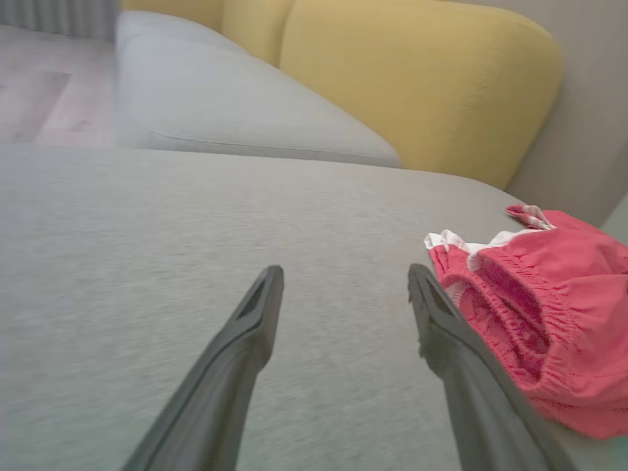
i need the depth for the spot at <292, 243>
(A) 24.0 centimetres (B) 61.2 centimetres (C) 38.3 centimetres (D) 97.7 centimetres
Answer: (A) 24.0 centimetres
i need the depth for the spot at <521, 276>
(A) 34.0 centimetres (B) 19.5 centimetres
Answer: (B) 19.5 centimetres
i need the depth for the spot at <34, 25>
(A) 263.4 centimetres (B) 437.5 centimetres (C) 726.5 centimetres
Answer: (A) 263.4 centimetres
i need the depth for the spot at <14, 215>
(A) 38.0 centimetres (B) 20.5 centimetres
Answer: (B) 20.5 centimetres
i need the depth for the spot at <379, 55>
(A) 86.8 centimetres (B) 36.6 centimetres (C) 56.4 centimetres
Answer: (A) 86.8 centimetres
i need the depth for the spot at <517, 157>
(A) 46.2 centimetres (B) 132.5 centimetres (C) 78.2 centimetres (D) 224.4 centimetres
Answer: (C) 78.2 centimetres
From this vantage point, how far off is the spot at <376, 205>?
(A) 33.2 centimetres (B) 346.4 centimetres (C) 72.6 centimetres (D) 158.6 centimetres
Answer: (A) 33.2 centimetres
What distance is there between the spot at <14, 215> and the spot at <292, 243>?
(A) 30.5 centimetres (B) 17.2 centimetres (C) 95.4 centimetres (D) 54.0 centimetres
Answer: (B) 17.2 centimetres
